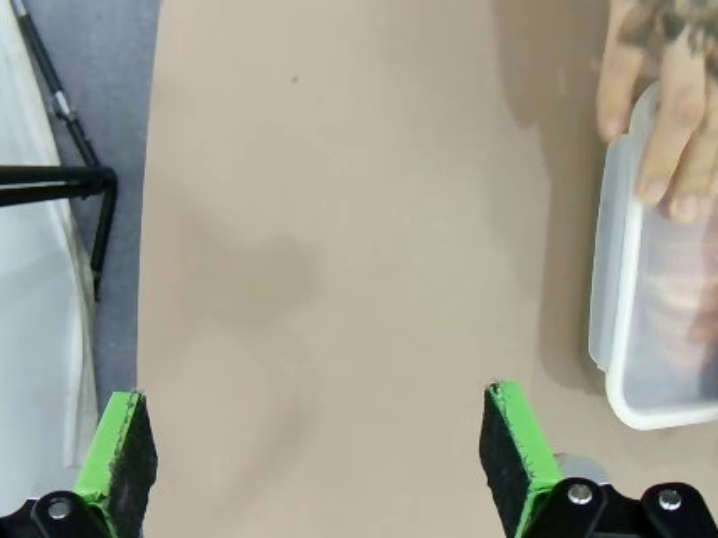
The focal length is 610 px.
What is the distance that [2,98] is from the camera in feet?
3.228

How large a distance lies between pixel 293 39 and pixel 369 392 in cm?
20.2

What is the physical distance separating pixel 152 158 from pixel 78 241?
0.908 meters

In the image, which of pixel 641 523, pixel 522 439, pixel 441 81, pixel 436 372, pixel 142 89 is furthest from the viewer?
pixel 142 89

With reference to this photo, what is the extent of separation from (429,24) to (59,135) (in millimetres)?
1024

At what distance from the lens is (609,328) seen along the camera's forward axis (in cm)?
33.1

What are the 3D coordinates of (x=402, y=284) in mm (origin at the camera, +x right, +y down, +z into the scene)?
(24, 9, 340)

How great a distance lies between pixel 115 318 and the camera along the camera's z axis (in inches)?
46.60

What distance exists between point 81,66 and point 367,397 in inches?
40.68

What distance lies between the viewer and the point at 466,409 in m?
0.357

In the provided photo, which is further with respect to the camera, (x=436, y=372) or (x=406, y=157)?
(x=436, y=372)

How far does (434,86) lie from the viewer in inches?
12.69

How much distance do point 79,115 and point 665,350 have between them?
3.668ft

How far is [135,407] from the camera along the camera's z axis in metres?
0.129

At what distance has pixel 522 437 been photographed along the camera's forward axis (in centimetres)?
11.9

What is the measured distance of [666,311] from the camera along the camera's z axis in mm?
332

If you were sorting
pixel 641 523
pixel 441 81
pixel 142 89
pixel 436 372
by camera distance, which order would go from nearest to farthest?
pixel 641 523, pixel 441 81, pixel 436 372, pixel 142 89

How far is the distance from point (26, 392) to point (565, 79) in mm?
904

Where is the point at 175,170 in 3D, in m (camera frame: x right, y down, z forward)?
(-0.098, -0.052, 0.315)

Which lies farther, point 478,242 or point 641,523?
point 478,242

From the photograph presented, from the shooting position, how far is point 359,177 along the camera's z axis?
0.326 m

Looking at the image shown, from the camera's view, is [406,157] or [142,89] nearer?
[406,157]

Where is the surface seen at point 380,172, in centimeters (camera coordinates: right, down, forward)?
(1.2, -5.2, 32.7)
